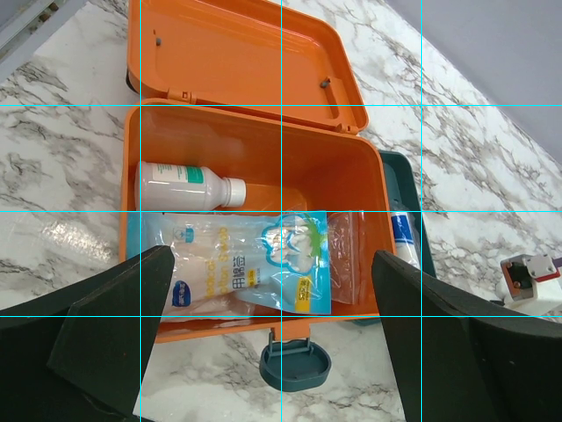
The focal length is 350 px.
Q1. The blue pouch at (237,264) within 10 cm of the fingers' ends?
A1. No

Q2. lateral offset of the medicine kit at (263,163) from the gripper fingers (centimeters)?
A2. left: 1.3

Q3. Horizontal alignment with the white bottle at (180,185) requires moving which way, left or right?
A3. left

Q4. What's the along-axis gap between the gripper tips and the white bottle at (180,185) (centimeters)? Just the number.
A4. 13.4

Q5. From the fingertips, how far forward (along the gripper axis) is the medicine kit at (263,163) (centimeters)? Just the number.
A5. 17.8

